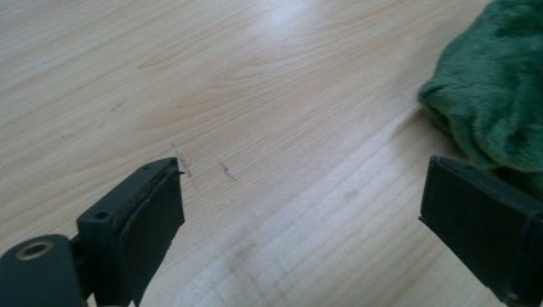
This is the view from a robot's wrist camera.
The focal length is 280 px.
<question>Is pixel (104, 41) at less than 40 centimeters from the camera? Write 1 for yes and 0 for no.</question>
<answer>1</answer>
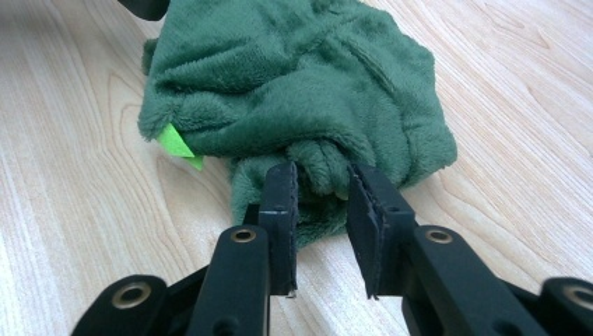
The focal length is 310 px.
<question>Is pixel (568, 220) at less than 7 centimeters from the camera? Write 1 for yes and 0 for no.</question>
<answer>0</answer>
